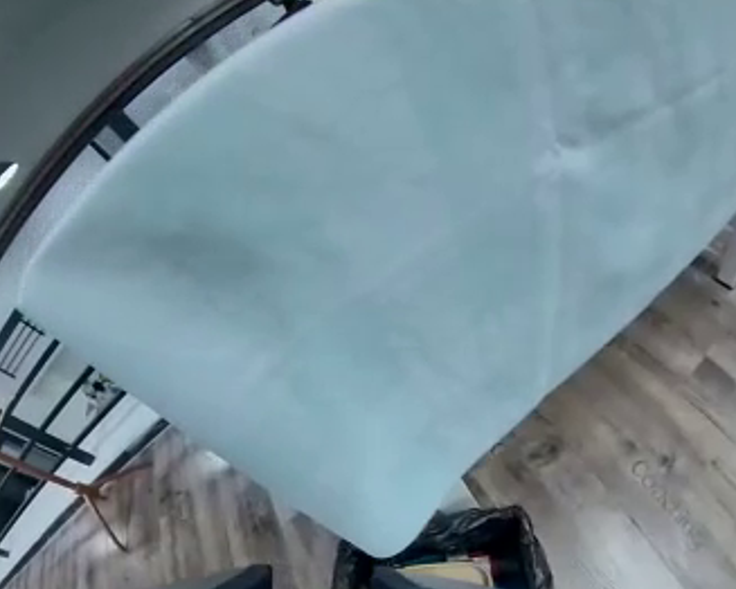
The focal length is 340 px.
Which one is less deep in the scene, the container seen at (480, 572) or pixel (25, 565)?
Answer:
The container seen at (480, 572)
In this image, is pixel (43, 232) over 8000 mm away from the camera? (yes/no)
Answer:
No
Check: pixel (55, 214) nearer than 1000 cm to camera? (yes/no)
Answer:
Yes
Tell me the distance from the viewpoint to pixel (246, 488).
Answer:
85.8 cm
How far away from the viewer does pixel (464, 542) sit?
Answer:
38.1 cm
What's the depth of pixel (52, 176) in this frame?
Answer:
80.5 cm
